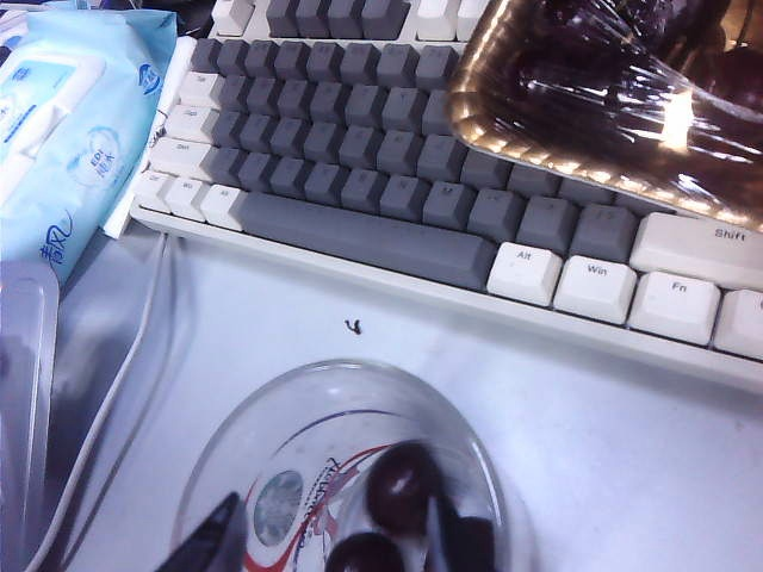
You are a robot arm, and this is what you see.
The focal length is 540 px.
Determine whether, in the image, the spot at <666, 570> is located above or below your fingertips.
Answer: In the image, the spot at <666, 570> is below the fingertips.
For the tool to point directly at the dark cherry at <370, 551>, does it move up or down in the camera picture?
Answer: Should be down.
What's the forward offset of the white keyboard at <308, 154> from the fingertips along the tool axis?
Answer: The white keyboard is 172 millimeters ahead.
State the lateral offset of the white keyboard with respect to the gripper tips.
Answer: About 30 millimeters left.
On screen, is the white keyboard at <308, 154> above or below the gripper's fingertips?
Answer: In the photo, the white keyboard at <308, 154> is above the gripper's fingertips.
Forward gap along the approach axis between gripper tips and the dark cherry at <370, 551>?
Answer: 40 millimeters or so.
